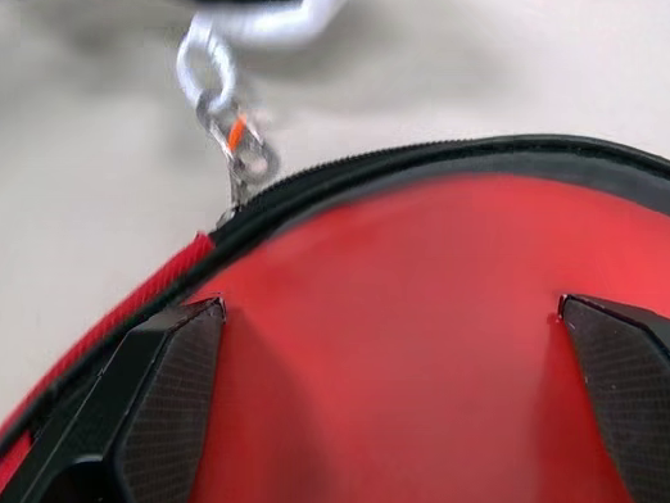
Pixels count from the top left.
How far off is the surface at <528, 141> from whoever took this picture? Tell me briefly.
About 0.126 metres from the camera.

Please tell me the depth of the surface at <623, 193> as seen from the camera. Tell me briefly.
Maybe 0.124 metres.

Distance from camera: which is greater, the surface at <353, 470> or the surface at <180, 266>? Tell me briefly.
The surface at <180, 266> is farther.

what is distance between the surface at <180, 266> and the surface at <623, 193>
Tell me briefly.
About 0.107 metres.

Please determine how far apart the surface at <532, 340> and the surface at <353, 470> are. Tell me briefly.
I get 0.043 metres.

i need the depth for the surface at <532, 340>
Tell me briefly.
The surface at <532, 340> sits about 0.098 metres away.

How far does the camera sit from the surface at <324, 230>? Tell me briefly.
0.112 metres, roughly.

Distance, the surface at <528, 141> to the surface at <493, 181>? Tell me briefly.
The distance is about 0.018 metres.

